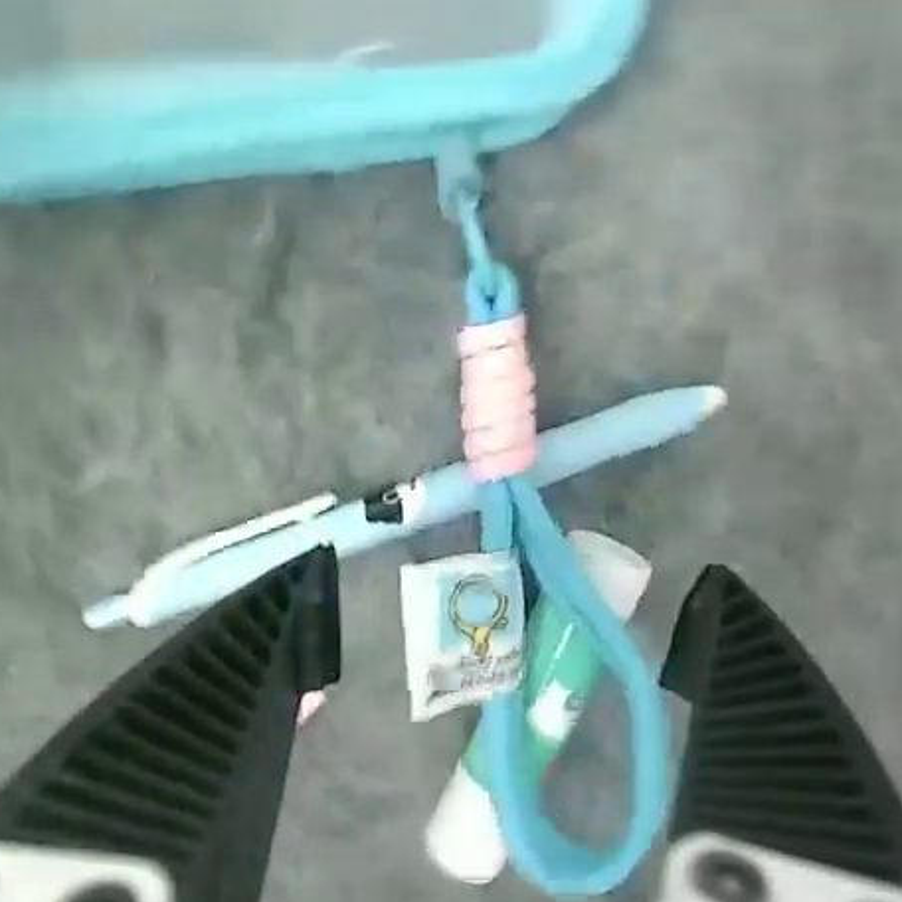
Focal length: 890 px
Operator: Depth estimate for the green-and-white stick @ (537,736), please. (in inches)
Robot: 7.7 in
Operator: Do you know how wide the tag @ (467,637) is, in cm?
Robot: 2.6 cm
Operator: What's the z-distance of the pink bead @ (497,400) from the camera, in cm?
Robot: 17.8 cm
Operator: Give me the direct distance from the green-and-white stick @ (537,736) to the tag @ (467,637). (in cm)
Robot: 3.1 cm
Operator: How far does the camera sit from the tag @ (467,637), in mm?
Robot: 186 mm
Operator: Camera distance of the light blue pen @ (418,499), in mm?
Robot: 195 mm
